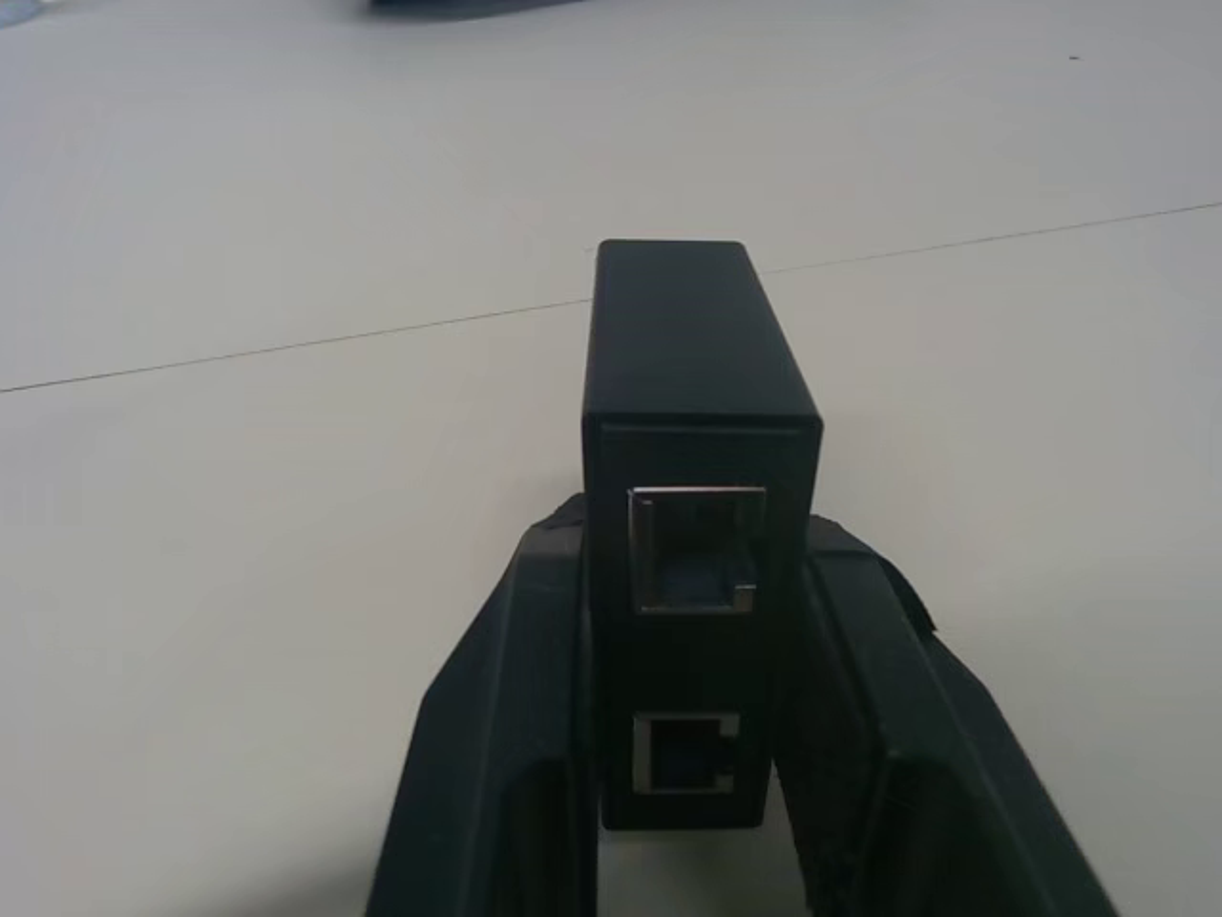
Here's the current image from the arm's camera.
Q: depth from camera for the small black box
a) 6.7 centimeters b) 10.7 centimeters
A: a
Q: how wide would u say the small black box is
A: 2.0 centimeters
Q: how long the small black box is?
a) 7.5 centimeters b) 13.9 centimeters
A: a
